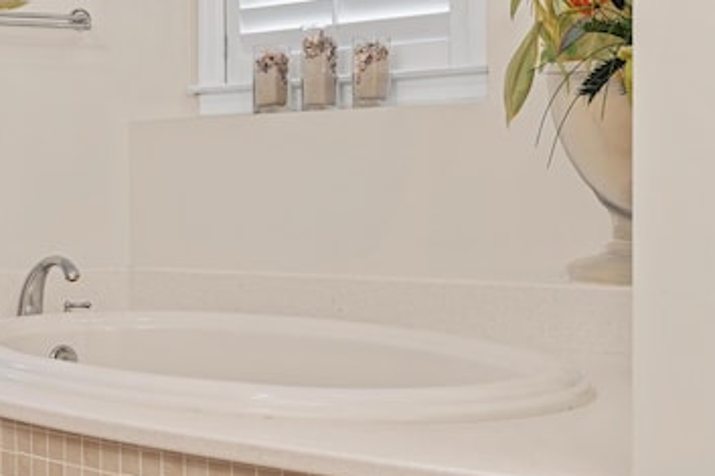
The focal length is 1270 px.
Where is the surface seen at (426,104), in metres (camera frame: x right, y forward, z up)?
(0.17, 3.11, 0.33)

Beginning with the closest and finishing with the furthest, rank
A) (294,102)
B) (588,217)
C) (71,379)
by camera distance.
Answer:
(71,379) < (588,217) < (294,102)

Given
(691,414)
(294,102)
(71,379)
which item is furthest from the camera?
(294,102)

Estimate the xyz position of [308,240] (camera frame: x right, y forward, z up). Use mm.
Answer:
(-125, 3241, -5)

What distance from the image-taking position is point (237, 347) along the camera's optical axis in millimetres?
3068

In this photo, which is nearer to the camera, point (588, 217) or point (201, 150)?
point (588, 217)

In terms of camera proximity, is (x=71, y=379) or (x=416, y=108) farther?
(x=416, y=108)

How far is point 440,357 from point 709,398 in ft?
4.01

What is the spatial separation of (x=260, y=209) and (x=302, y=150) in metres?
0.21

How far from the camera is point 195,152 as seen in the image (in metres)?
3.48

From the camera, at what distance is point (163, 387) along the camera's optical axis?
79.9 inches

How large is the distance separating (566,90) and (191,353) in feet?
3.78

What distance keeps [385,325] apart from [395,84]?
0.64 meters

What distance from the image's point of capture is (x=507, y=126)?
284 centimetres

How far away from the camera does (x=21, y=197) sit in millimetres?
3479

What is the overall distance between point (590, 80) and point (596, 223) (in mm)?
422

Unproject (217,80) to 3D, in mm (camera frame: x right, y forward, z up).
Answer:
(-405, 3639, 458)

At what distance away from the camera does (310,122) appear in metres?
3.22

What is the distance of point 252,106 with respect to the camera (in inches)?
139

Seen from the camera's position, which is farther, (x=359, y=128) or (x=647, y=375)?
(x=359, y=128)

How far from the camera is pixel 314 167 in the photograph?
3.21 metres

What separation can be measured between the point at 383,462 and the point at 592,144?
104 centimetres

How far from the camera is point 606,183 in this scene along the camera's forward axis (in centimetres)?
245
